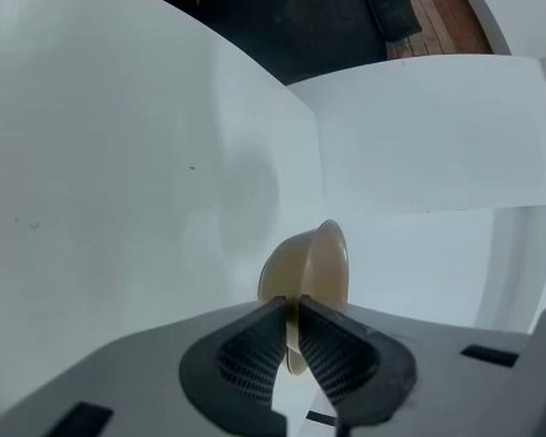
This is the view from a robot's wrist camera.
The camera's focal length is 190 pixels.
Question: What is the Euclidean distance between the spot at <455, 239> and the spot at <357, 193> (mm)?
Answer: around 276 millimeters

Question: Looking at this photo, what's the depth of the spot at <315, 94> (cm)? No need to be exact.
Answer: around 44 centimeters

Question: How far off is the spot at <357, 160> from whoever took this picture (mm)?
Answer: around 419 millimeters

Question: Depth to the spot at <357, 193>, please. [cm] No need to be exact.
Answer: around 43 centimeters

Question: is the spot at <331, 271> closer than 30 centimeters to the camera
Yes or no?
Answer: yes

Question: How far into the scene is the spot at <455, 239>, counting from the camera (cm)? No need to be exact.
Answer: around 34 centimeters

